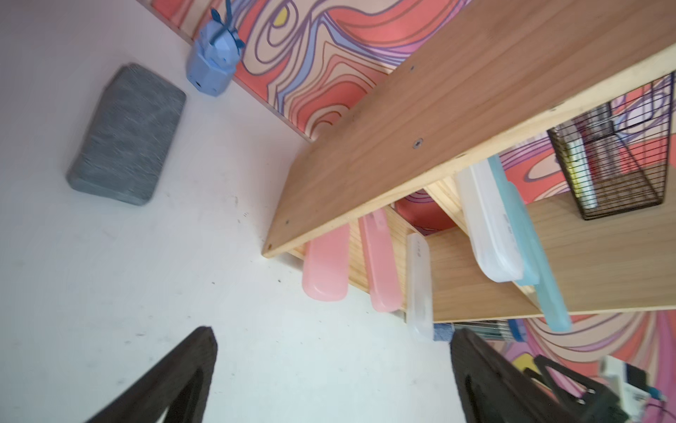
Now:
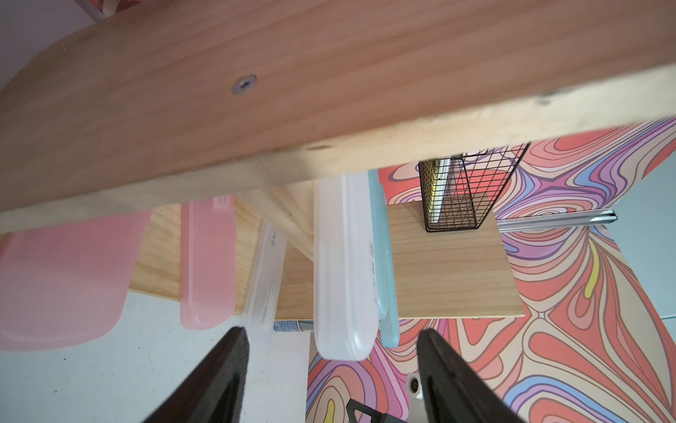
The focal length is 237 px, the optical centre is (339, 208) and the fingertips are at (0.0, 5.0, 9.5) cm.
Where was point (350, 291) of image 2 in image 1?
[491, 233]
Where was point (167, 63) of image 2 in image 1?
[372, 147]
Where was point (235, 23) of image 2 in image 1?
[399, 117]
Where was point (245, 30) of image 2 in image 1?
[407, 119]
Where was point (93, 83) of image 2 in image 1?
[337, 167]
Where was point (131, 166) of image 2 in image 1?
[380, 189]
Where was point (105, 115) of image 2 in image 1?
[353, 177]
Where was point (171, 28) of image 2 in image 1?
[364, 130]
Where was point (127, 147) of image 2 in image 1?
[373, 184]
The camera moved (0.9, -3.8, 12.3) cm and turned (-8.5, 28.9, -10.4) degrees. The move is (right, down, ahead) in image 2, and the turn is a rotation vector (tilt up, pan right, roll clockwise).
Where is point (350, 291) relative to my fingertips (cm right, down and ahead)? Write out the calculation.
Same point in image 1: (491, 233)
Lens distortion: small
Without the rotation = (491, 233) rotated by (8.5, -28.9, 10.4) degrees = (352, 209)
Disparity in y = 209 - 291 = -82 px
Pixels from centre = 209 - 208 = 1 px
Depth = (focal length × move down - pixels from centre × move ahead) / disparity = (237 × (-3.8) - 1 × 12.3) / (-82) = (-900.6 - 12.3) / (-82) = -912.9 / (-82) = 11.1 cm
Right of the camera ≈ 0.5 cm
Down from the camera ≈ 3.7 cm
From the fingertips = (right, down, depth) - fingertips = (0.5, 3.7, 11.1) - (0.0, 5.0, 9.5) = (0.5, -1.3, 1.6) cm
Between the fingers? no
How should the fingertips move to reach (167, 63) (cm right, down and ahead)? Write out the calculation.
Same point in image 1: (372, 147)
Lens distortion: small
Without the rotation = (372, 147) rotated by (8.5, -28.9, 10.4) degrees = (263, 99)
Disparity in x = 263 - 167 = 96 px
Pixels from centre = 263 - 339 = -76 px
Depth = (focal length × move right - pixels from centre × move ahead) / disparity = (237 × 0.9 - (-76) × 12.3) / 96 = (213.3 - (-934.8)) / 96 = 1148.1 / 96 = 12.0 cm
Right of the camera ≈ -8.7 cm
Down from the camera ≈ -6.9 cm
From the fingertips = (right, down, depth) - fingertips = (-8.7, -6.9, 12.0) - (0.0, 5.0, 9.5) = (-8.7, -11.9, 2.5) cm
Between the fingers? no
